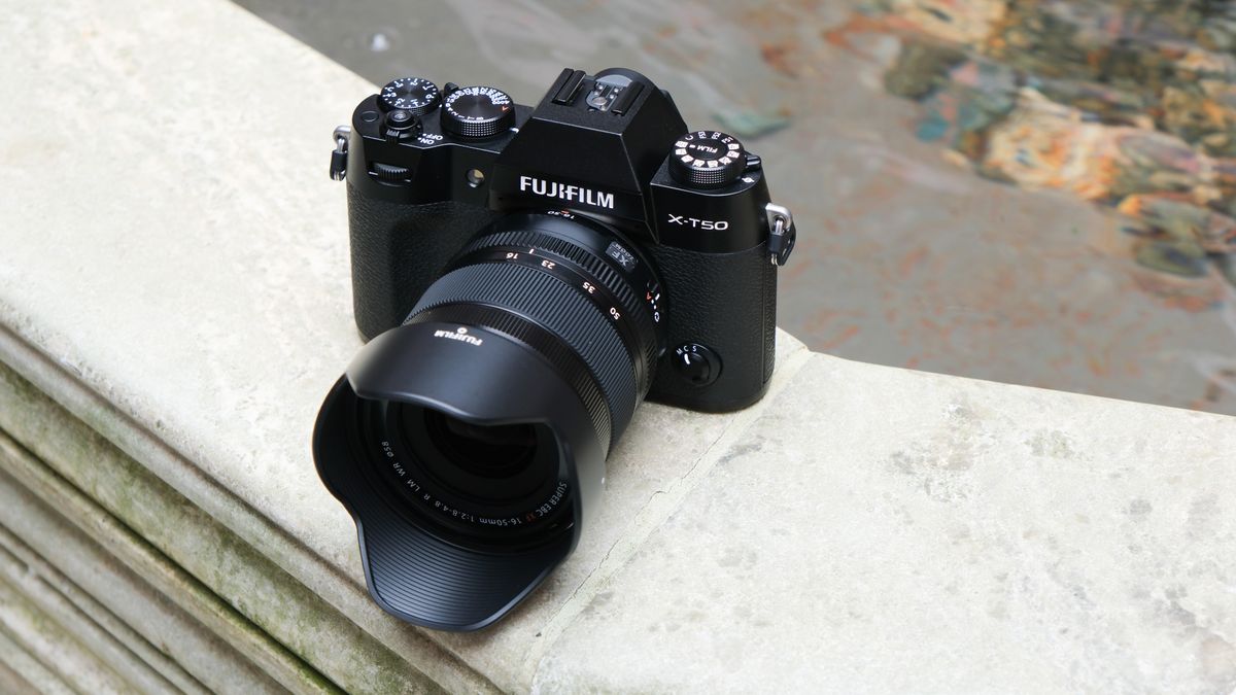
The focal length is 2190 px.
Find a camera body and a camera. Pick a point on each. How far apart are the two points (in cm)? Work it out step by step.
Camera body: at (576, 176), depth ≈ 55.2 cm
Camera: at (530, 320), depth ≈ 52.3 cm
Offset in the image plane ≈ 3.8 cm
Depth offset = 55.2 - 52.3 = 2.9 cm
Total distance = √(offset in the image plane² + depth offset²) = √(3.8² + 2.9²) = 4.8 cm
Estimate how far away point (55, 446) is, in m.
0.640
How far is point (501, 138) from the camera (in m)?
0.560
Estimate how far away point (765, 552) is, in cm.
56.1
